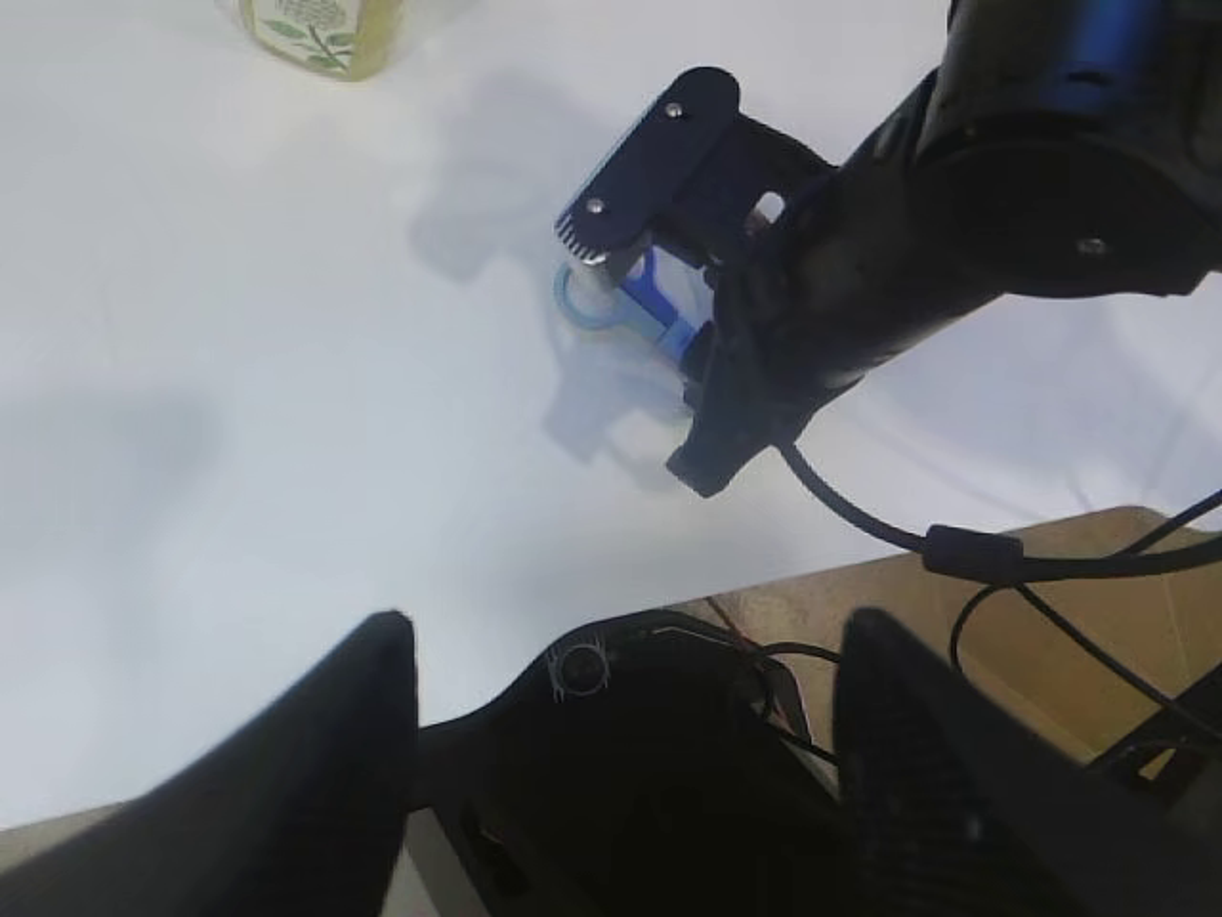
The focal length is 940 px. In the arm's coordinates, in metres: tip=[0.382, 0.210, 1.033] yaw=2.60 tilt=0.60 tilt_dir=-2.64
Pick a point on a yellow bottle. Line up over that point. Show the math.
Yellow bottle: at (340, 39)
Where the gripper would land: (400, 593)
Gap right in the image ≈ -0.035 m
Gap up in the image ≈ 0.213 m
Image right, in the arm's axes = (cos(yaw), sin(yaw)) = (cos(2.60), sin(2.60)) = (-0.857, 0.516)
Image up, in the arm's axes = (-sin(yaw), cos(yaw)) = (-0.516, -0.857)
Move = gap right × image right + gap up × image up = -0.035 × (-0.857, 0.516) + 0.213 × (-0.516, -0.857) = (-0.080, -0.201) m
Goal = tip + move = (0.382, 0.210) + (-0.080, -0.201) = (0.302, 0.009) m
Length of the move = √((-0.080)² + (-0.201)²) = 0.216 m
Lined up already (within 0.02 m)? 0.216 ≥ 0.02, so no
